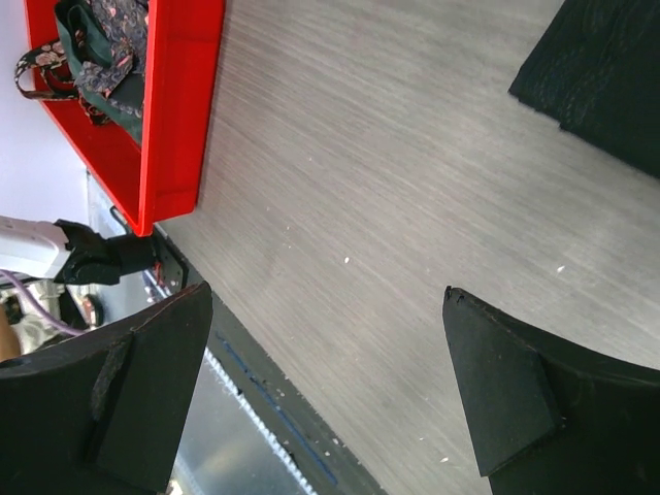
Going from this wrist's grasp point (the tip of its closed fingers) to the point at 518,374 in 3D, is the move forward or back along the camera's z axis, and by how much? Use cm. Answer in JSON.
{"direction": "back", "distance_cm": 6.0}

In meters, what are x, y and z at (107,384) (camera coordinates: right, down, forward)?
(-0.046, 0.028, 0.082)

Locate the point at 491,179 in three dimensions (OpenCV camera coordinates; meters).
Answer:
(0.101, -0.043, 0.255)

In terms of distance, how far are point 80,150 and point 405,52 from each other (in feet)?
1.704

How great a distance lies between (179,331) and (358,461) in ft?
1.182

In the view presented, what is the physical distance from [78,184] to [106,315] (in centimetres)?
32.2

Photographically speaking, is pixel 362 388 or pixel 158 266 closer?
pixel 362 388

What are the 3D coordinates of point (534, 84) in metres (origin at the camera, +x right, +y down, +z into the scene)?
(0.107, -0.086, 0.210)

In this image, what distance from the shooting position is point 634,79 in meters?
0.183

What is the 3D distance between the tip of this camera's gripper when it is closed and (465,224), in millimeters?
159

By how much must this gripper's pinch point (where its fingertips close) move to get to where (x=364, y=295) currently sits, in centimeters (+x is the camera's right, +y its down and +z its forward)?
(3.2, 2.4, 20.5)

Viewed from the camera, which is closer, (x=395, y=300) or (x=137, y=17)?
(x=395, y=300)

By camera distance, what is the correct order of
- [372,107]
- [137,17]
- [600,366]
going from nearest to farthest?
[600,366]
[372,107]
[137,17]

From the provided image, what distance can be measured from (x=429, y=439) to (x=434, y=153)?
23.7 cm

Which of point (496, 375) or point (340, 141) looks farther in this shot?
point (340, 141)

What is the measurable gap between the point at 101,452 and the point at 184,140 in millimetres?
423

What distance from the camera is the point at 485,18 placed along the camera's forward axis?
23.6 centimetres

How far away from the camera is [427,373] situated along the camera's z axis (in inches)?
12.81

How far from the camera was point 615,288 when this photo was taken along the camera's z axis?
8.71 inches

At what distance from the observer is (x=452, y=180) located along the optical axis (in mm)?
273

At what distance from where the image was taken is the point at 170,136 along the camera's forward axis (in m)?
0.436

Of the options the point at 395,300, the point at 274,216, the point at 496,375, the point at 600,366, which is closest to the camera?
the point at 600,366

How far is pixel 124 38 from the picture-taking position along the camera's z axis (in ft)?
1.708

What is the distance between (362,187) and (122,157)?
1.436 feet

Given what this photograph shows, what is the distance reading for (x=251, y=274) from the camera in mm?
475

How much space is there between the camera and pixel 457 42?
0.821 ft

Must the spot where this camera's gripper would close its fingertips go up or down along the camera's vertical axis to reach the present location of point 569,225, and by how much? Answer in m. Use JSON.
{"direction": "up", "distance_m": 0.030}
